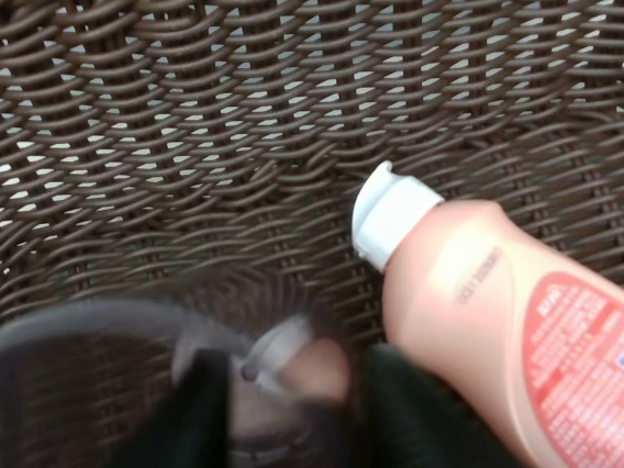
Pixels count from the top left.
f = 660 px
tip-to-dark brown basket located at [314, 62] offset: right: 1.0cm, up: 3.0cm, forward: 13.7cm
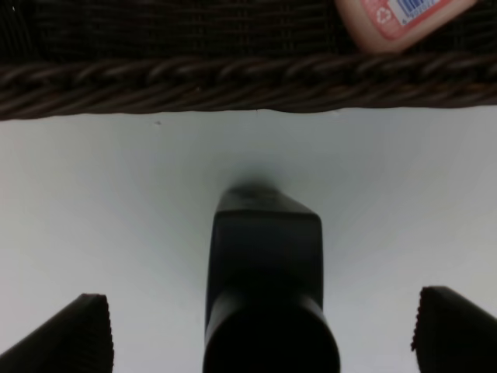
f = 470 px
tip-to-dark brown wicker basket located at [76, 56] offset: left: 7.9cm, up: 4.8cm, forward: 11.0cm
